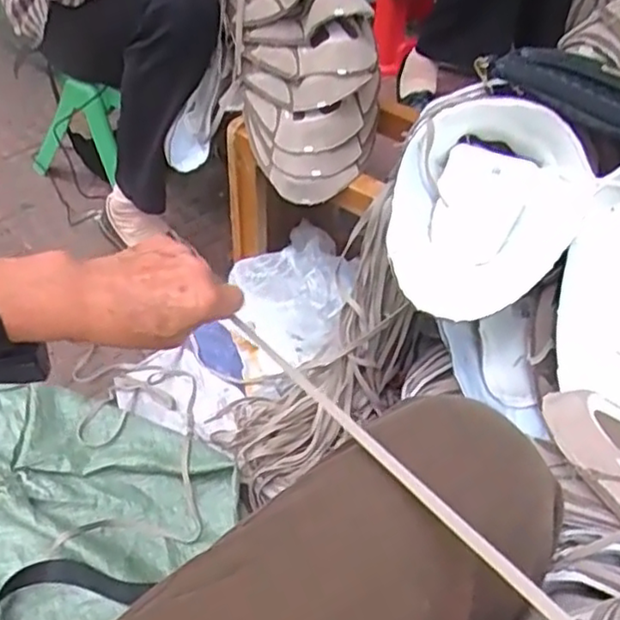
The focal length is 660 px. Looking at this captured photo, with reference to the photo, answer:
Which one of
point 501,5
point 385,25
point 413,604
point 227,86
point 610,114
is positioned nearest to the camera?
point 413,604

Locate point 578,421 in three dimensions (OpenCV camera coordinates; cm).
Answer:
(21.8, 9.0, 53.5)

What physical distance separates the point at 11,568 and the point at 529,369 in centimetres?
64.7

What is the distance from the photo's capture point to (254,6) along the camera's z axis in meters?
0.91

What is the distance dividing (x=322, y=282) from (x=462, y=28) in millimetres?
958

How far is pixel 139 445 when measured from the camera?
0.88 meters

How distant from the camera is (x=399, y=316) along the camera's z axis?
839 mm

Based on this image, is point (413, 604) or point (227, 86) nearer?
point (413, 604)

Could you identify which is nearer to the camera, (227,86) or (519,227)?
(519,227)

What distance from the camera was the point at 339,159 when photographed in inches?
33.17

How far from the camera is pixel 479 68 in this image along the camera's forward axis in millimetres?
687

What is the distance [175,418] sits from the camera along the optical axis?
36.76 inches

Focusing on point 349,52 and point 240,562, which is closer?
point 240,562

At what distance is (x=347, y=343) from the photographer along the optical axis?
2.865ft

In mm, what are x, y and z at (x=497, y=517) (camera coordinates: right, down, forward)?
(106, 117, 371)

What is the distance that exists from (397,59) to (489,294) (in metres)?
1.37

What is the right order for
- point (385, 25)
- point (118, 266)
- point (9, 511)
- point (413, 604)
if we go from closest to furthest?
point (413, 604) < point (118, 266) < point (9, 511) < point (385, 25)

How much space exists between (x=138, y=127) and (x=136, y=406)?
1.394 ft

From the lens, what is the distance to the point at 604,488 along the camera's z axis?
0.50 m

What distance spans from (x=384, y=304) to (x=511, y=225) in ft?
0.72

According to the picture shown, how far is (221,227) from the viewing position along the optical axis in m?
1.27

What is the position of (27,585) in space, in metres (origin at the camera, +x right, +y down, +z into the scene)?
(-0.325, 0.317, 0.759)

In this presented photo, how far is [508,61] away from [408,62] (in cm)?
104.2
